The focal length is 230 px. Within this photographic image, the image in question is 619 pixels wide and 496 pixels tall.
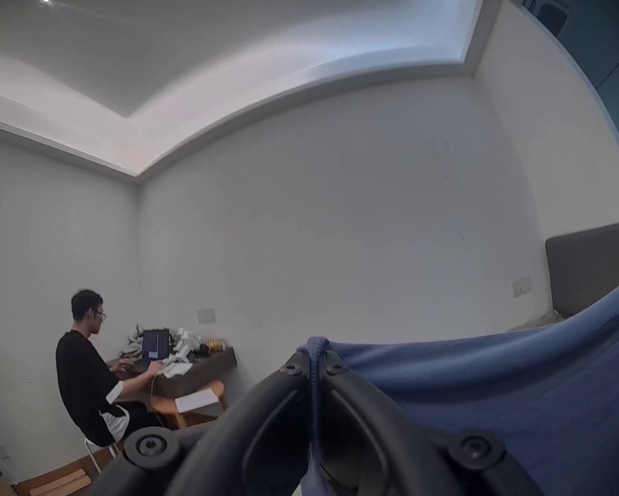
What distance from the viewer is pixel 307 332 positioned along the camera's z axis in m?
1.352

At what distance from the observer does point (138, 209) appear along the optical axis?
6.103 ft

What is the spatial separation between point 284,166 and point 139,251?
159.4 cm

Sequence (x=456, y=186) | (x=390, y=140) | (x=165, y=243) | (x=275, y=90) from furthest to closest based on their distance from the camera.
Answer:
(x=165, y=243) > (x=275, y=90) > (x=390, y=140) > (x=456, y=186)

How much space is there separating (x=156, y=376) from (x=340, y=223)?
1389 mm

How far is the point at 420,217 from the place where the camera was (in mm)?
1242

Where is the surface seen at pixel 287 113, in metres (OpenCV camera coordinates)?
(-0.172, -1.005, 1.519)

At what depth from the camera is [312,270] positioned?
4.515 ft

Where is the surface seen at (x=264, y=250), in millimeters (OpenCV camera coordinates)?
(-296, 12, 1467)

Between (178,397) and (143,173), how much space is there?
6.307 feet

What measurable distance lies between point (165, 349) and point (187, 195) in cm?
118.9

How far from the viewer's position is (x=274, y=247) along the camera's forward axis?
4.760ft

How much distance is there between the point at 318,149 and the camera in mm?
1432

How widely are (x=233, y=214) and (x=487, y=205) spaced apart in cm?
170.9

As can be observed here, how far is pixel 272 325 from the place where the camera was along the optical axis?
141.4cm

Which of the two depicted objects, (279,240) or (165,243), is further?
(165,243)

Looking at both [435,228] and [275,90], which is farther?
[275,90]

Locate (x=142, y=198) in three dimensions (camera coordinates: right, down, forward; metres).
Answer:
(-1.648, -0.499, 1.835)

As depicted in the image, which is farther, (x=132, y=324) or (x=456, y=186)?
(x=132, y=324)

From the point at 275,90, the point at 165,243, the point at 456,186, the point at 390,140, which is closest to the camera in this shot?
the point at 456,186

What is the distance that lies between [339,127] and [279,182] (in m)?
0.561

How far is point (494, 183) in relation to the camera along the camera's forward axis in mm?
1123

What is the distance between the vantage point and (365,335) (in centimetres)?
126.2
